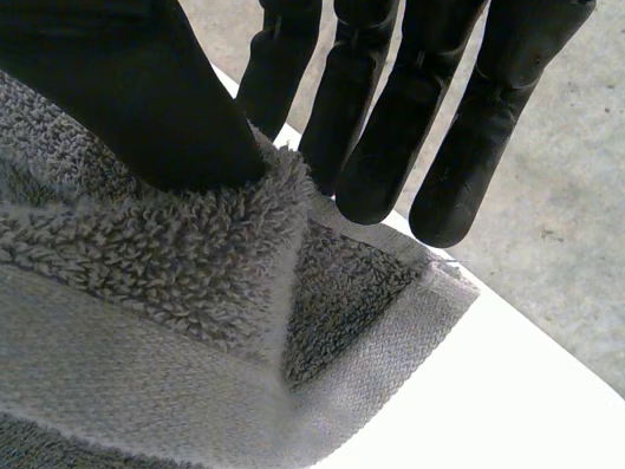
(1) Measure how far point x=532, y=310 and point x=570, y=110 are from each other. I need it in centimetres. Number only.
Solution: 26.7
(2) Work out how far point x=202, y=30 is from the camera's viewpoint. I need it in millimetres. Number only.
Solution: 719
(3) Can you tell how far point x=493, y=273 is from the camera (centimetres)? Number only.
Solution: 65.6
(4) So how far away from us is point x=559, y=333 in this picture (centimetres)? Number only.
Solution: 64.4
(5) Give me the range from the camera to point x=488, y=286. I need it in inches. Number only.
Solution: 26.0
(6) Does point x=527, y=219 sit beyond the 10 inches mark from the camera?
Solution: yes
